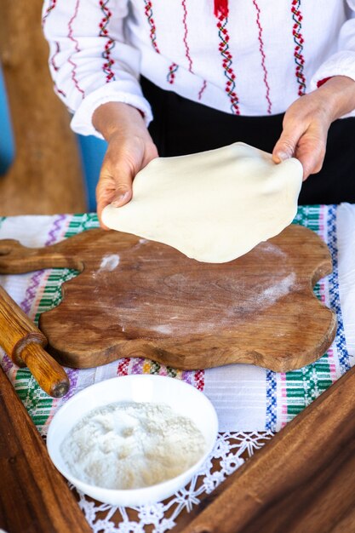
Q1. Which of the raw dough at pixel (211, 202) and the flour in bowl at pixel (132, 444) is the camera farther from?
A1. raw dough

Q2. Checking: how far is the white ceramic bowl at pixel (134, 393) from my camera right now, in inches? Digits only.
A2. 44.3

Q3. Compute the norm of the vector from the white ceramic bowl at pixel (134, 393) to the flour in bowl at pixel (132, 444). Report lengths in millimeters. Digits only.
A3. 84

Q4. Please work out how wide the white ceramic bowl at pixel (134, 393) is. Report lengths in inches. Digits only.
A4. 7.2

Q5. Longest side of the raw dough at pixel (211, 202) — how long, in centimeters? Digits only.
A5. 23.9

